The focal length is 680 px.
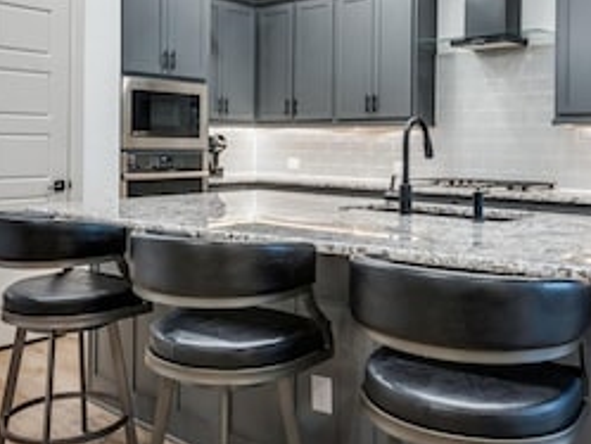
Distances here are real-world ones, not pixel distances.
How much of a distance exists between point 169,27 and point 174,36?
0.08 meters

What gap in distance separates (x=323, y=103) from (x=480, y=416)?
4.23 meters

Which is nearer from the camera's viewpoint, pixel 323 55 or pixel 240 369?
pixel 240 369

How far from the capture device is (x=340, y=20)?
5.23 m

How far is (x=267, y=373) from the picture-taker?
1.80 m

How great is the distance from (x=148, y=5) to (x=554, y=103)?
9.33 feet

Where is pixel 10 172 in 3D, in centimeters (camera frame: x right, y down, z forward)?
(-161, -29, 385)

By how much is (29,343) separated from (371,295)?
3.08m

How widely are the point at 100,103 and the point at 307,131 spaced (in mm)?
2217

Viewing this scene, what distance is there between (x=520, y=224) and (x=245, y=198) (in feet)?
4.39

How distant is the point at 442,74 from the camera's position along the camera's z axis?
5.10 meters

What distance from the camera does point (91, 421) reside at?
9.76 feet

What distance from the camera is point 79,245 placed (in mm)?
2420

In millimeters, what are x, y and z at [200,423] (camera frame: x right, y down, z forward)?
(-356, 741, 2625)

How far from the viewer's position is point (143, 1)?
15.3 ft

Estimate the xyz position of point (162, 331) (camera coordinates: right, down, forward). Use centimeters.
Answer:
(-36, 29, 189)

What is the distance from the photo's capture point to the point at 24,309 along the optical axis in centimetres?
230

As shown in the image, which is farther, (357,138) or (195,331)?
(357,138)

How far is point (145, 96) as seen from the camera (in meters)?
4.65

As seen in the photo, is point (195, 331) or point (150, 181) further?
point (150, 181)

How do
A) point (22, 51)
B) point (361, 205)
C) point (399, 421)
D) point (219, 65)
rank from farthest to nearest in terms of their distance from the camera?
point (219, 65)
point (22, 51)
point (361, 205)
point (399, 421)

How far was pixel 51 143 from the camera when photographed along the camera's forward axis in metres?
4.02

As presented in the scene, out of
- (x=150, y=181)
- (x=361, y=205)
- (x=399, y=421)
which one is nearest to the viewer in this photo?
(x=399, y=421)
